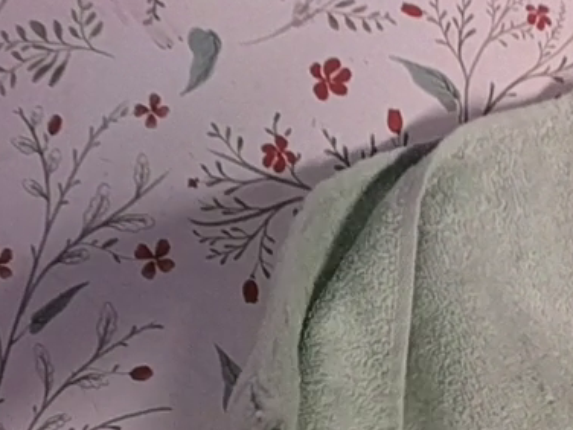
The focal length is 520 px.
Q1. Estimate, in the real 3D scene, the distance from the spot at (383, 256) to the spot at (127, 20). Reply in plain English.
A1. approx 13.2 centimetres

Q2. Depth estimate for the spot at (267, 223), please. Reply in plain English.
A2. Approximately 18.5 centimetres.

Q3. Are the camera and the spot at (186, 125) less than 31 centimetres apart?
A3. Yes

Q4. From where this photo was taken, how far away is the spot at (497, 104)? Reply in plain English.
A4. Roughly 19.7 centimetres.

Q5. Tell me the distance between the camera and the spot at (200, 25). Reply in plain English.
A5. The depth is 19.1 centimetres.

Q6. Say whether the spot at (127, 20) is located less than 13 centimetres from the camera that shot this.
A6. No

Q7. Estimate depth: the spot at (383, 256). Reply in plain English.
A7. It's about 17.1 centimetres away.

